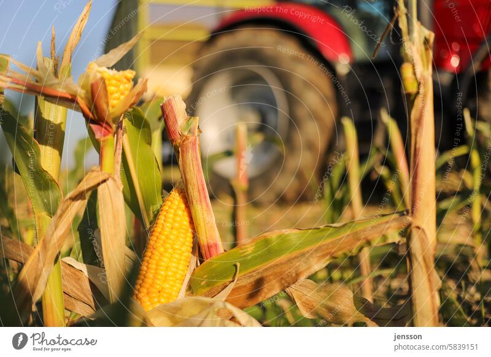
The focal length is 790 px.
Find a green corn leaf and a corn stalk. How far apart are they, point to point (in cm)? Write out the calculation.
Green corn leaf: at (285, 258), depth ≈ 106.9 cm
Corn stalk: at (51, 164), depth ≈ 105.2 cm
Offset across the image ≈ 33.8 cm
Depth offset = 106.9 - 105.2 = 1.7 cm
Straight-line distance = √(offset across the image² + depth offset²) = √(33.8² + 1.7²) = 33.8 cm
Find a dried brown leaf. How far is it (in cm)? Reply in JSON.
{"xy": [53, 244], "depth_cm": 99.2}
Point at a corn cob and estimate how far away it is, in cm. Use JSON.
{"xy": [166, 253], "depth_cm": 103.3}
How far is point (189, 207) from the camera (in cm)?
105.0
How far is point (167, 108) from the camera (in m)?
1.04
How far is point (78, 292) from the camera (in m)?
1.09
